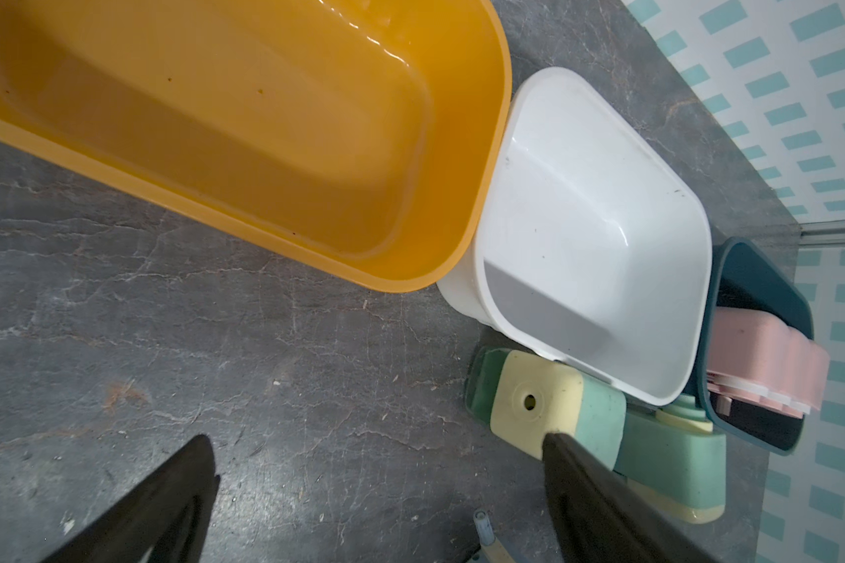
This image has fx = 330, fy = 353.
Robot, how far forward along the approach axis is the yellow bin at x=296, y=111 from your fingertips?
About 15.3 centimeters along the axis.
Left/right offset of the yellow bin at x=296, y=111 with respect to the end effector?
4.6 centimeters to the left or so.
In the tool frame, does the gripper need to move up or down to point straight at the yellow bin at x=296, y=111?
Move the gripper up.
